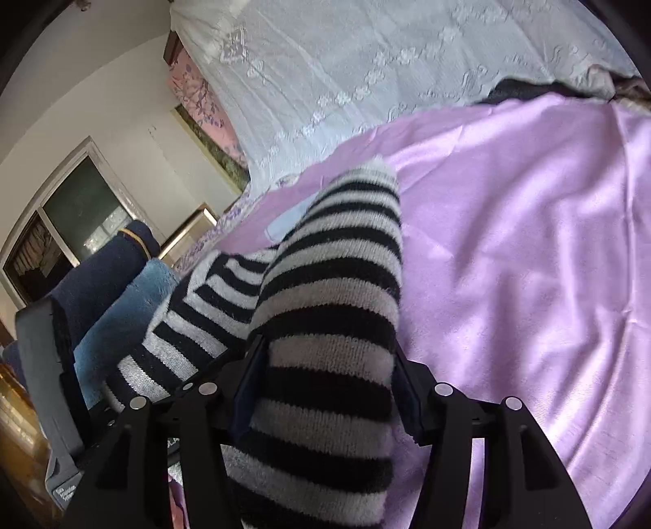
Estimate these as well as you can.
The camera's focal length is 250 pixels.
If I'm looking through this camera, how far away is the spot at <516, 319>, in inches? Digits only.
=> 4.2
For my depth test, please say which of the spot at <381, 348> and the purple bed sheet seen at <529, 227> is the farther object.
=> purple bed sheet seen at <529, 227>
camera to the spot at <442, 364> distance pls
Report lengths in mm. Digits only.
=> 121
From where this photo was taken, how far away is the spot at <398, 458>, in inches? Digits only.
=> 3.7
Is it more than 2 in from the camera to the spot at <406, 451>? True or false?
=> true
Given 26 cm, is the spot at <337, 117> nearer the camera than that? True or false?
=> false
